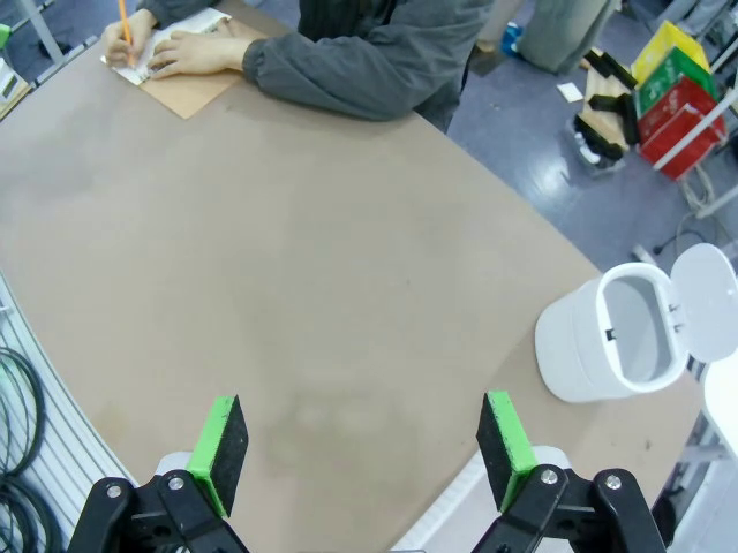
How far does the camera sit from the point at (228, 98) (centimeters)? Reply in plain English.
Roughly 54.7cm from the viewpoint.
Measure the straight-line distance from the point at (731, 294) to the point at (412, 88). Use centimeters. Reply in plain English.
Approximately 43.5cm.
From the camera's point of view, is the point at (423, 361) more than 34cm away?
yes
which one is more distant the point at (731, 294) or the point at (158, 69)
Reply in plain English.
The point at (158, 69) lies farther out.
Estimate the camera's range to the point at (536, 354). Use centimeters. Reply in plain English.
Roughly 47.6cm.
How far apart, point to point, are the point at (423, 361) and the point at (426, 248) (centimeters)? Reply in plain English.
Close to 13.7cm.
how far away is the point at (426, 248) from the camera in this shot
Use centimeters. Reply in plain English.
It's about 50.5cm away.
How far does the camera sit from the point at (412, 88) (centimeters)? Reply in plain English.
Roughly 49.3cm from the viewpoint.
